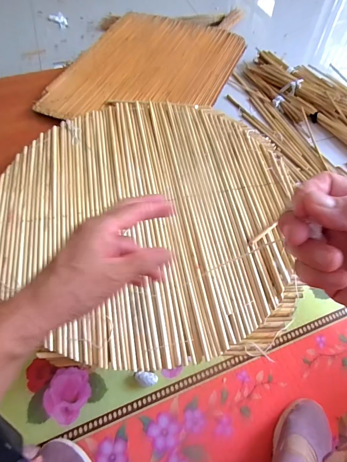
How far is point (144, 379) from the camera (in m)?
0.63
